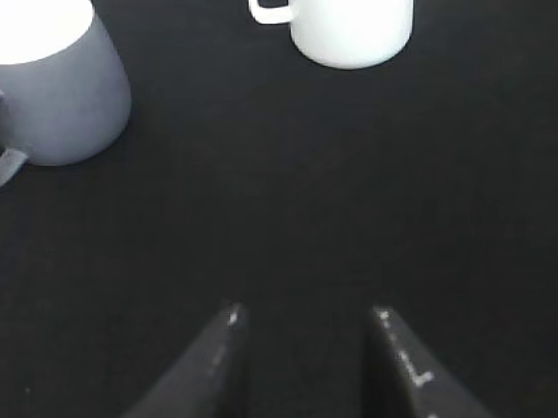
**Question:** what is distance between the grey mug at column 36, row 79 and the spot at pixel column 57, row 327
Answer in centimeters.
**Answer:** 13.4

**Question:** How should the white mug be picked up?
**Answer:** Gently, by its handle

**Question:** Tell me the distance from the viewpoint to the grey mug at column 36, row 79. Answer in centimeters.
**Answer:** 35.4

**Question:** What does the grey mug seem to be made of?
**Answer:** It looks like it's made of glazed ceramic.

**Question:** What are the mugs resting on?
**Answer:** A plain black surface

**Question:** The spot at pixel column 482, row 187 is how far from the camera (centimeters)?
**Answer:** 37.2

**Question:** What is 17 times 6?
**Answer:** 102

